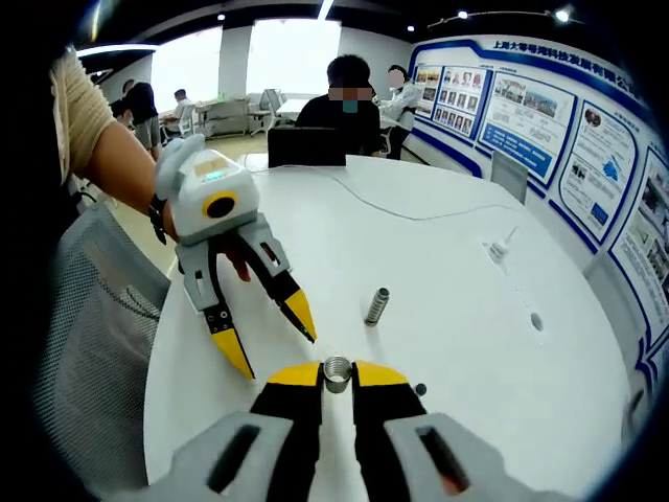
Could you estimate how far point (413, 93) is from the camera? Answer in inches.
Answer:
69.9 in or so.
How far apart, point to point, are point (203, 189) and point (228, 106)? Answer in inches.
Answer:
roughly 181.7 in
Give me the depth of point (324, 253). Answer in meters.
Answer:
I'd say 0.330 m.
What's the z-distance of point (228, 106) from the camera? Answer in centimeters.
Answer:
Depth: 310.4 cm.
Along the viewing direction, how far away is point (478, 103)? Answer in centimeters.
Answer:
The camera is 182.1 cm from point (478, 103).
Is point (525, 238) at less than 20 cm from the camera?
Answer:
No.
